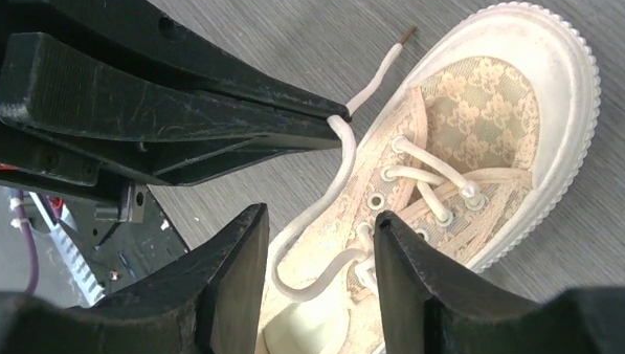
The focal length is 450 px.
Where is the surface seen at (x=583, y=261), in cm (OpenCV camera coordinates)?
(14.2, 4.4, 23.1)

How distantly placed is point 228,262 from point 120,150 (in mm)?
80

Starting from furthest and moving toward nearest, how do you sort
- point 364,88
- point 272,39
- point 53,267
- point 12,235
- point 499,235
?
point 12,235 → point 53,267 → point 272,39 → point 364,88 → point 499,235

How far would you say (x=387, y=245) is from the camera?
0.366ft

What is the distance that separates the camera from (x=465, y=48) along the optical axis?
0.677 feet

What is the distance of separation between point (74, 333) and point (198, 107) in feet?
0.376

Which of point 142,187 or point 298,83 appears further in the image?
point 298,83

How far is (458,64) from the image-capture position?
0.685 ft

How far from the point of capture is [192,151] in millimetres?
176

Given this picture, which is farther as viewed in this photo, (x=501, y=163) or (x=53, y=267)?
(x=53, y=267)

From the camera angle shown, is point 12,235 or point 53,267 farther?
point 12,235

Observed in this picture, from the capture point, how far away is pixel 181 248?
1.202 ft

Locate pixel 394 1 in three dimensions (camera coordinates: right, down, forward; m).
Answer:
(0.050, -0.108, 0.273)

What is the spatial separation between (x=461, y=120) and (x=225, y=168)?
11.8cm

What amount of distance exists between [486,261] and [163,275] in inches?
7.06

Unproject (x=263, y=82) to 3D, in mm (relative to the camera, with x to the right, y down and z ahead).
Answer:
(-18, -34, 164)

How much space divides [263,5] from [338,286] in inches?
8.00

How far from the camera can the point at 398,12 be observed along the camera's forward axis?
0.891ft

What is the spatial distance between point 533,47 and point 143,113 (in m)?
0.161

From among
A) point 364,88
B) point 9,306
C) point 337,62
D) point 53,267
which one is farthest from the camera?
point 53,267

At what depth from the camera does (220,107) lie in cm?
15.4

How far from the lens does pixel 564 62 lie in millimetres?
187

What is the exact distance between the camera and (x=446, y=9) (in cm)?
25.8
